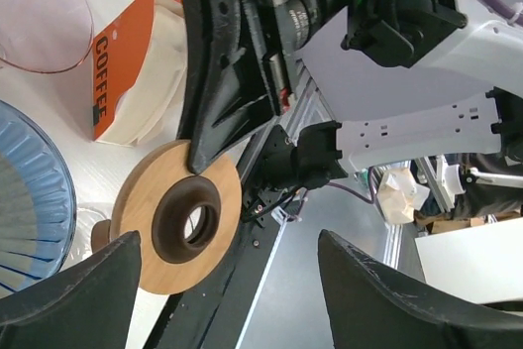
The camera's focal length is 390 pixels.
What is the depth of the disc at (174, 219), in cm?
28.4
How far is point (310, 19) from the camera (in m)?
0.29
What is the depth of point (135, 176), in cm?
25.6
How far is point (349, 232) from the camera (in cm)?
86.4
